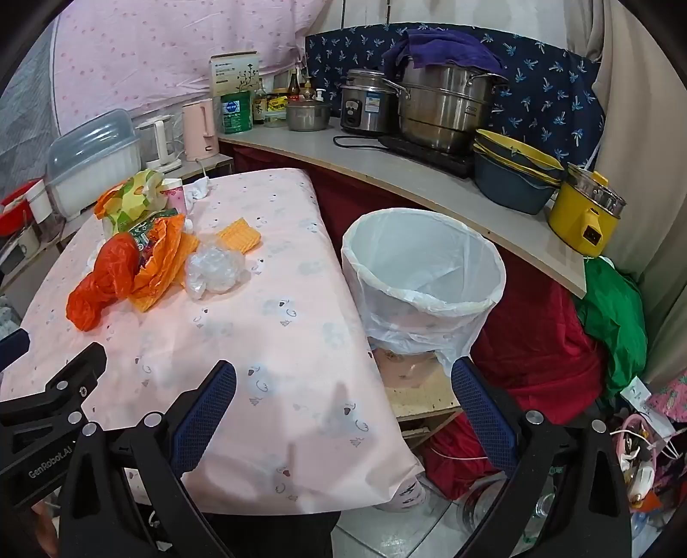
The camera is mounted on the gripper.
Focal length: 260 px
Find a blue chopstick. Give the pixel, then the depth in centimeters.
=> I can't see the blue chopstick here.
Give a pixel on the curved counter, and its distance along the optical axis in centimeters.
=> (386, 171), 56.4 cm
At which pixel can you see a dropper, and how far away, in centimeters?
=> I don't see a dropper.
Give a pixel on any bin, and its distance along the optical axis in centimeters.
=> (423, 266), 51.7 cm
